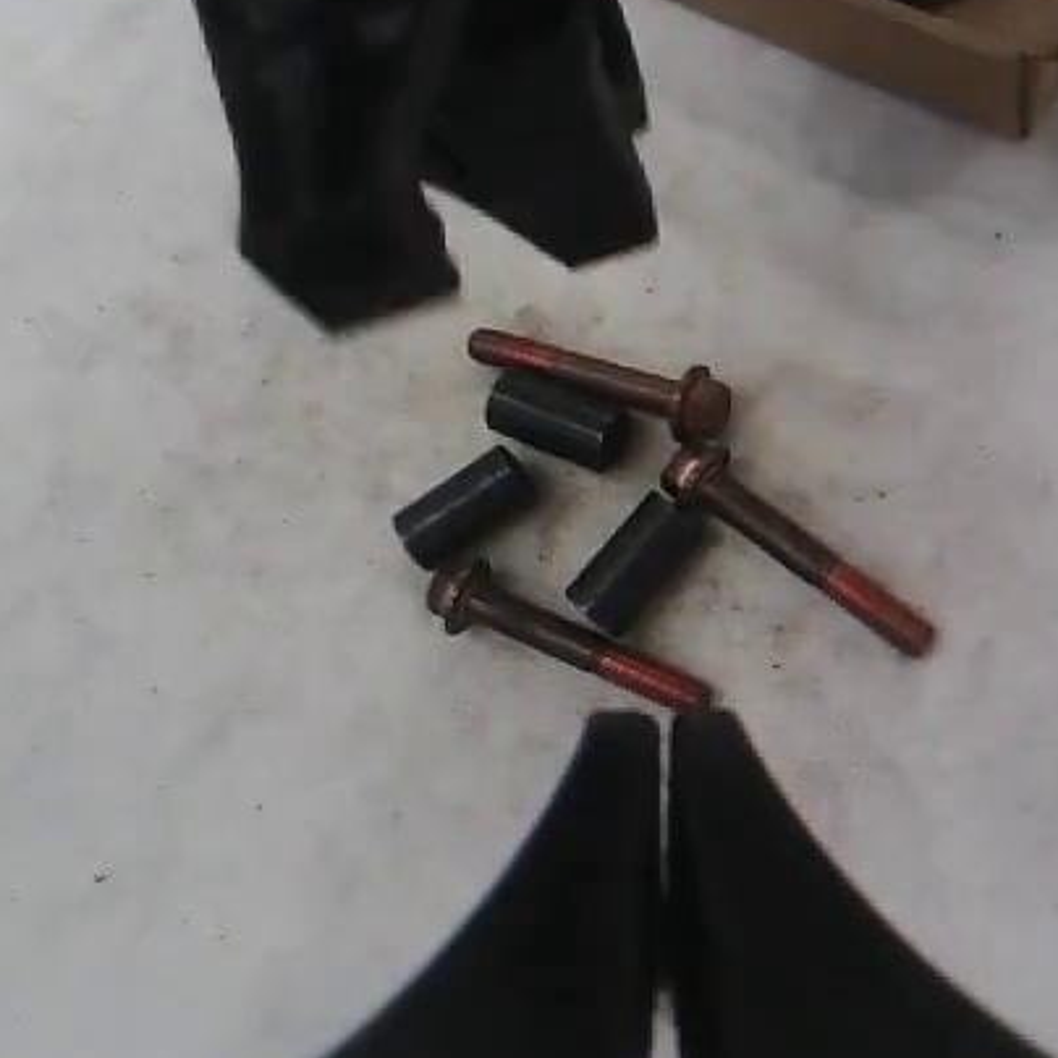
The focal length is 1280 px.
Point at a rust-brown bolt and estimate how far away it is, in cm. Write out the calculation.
Location: (697, 477)
Opposite edges: (676, 458), (937, 634)
Size in the image = √((937 − 676)² + (634 − 458)²) = 315 px
Actual size ≈ 7.3 cm
Depth = focal length × actual size ÷ size in the image = 1280 × 7.3 ÷ 315 = 29.7 cm
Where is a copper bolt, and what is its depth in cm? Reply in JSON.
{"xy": [692, 401], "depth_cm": 31.0}
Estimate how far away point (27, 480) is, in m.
0.370
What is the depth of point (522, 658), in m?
0.322
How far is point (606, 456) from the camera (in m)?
0.320
